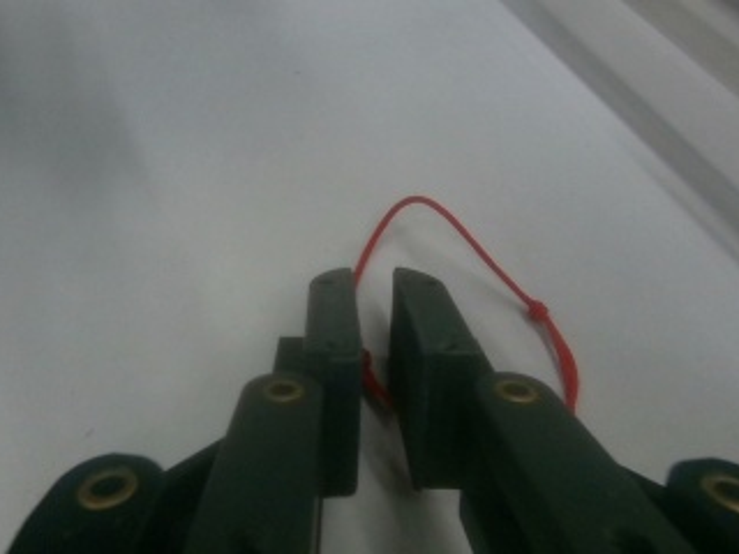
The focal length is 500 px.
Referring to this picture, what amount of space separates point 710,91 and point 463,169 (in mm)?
88

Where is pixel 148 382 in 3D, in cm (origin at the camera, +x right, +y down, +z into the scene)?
(-5.0, 2.4, 10.9)

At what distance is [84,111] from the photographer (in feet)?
0.483

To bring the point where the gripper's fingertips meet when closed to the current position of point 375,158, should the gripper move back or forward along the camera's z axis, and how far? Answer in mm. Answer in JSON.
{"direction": "forward", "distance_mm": 32}

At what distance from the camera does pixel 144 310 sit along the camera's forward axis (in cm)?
11.7

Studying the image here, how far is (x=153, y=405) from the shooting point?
0.107 meters

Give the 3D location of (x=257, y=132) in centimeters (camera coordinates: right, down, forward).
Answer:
(-3.4, -4.3, 14.7)

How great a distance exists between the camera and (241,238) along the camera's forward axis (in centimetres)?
12.9

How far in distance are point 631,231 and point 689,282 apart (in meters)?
0.018

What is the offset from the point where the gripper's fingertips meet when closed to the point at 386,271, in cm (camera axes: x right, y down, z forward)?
(0.5, -0.8, 1.5)

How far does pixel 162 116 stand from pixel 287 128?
0.039 m

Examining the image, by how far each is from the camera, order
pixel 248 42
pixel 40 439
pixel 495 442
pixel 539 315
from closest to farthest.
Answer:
1. pixel 495 442
2. pixel 40 439
3. pixel 539 315
4. pixel 248 42

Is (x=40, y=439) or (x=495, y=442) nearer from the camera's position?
(x=495, y=442)

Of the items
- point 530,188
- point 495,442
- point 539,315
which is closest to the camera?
point 495,442

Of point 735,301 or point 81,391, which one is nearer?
point 81,391

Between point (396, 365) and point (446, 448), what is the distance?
0.020m

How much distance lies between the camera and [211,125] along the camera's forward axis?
0.147 metres

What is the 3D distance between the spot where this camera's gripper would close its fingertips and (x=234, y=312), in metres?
0.032

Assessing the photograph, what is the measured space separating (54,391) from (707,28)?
23.0 cm

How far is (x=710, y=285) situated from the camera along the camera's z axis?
5.18 inches

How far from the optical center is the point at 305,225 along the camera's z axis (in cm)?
13.2

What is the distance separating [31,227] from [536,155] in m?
0.142

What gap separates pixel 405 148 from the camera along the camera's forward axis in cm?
14.7

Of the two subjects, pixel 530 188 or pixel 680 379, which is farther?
pixel 530 188

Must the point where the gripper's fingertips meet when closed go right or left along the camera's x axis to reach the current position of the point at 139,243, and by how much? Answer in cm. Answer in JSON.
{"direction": "left", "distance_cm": 5.9}

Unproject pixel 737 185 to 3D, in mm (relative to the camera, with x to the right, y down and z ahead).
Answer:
(102, -25, 148)

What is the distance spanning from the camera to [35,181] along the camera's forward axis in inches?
5.26
